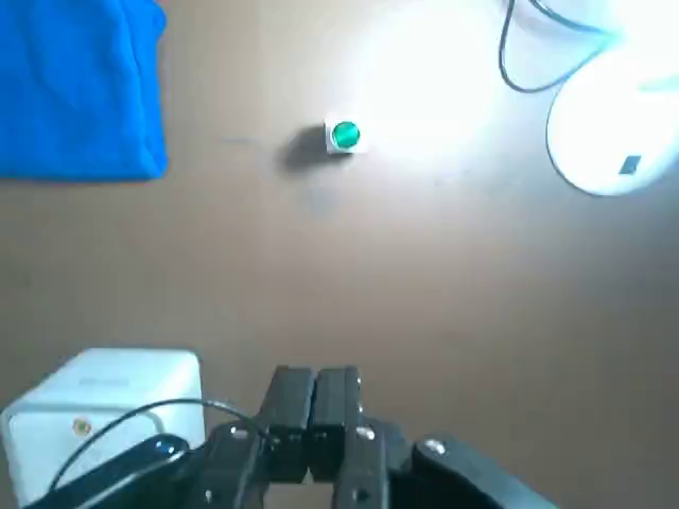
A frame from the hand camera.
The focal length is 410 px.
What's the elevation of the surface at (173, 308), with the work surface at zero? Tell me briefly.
Its height is 0 millimeters.
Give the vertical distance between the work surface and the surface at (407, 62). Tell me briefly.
It's 0 millimeters up.
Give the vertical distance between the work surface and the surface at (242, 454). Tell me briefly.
It's 356 millimeters up.
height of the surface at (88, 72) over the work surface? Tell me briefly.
Its height is 29 millimeters.
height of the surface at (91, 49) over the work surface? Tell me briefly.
Its height is 29 millimeters.
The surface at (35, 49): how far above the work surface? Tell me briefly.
It's 26 millimeters up.
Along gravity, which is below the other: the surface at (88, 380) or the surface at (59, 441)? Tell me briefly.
It's the surface at (88, 380).
